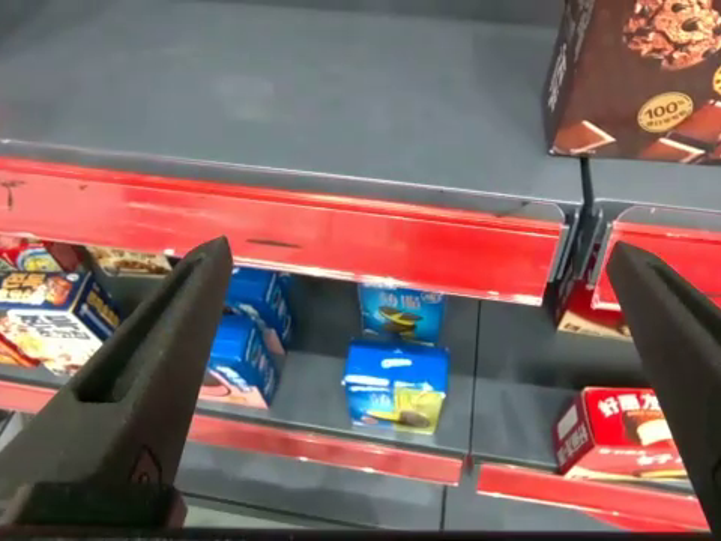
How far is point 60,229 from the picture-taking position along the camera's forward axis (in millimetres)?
250

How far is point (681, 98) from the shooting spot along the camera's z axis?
0.184 meters

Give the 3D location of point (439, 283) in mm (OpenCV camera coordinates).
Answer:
(36, 6, 226)

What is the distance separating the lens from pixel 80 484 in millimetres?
64

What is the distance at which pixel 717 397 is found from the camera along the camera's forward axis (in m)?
0.079

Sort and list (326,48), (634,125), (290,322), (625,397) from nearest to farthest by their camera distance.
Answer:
(634,125) → (326,48) → (625,397) → (290,322)

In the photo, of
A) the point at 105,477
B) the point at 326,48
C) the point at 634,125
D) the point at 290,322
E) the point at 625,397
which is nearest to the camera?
the point at 105,477

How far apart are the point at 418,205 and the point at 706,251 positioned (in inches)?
4.71

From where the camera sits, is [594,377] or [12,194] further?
[594,377]

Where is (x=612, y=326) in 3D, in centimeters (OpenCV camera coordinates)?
(29.3, 6.6, 55.8)

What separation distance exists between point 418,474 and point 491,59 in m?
0.438

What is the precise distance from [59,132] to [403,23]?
7.42 inches

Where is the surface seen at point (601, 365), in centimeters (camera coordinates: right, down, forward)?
(27.6, 11.0, 55.1)

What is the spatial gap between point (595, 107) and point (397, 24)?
13.8cm

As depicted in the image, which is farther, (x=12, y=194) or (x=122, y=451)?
(x=12, y=194)

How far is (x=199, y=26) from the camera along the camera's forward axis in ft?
0.959

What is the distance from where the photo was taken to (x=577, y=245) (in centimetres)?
21.3

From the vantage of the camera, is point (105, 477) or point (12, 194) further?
point (12, 194)

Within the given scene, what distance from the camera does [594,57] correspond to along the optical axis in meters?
0.178

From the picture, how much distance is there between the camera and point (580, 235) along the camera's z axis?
8.24 inches

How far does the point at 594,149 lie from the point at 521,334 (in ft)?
1.321

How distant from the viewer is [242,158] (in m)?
0.224

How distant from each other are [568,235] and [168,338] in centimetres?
17.0
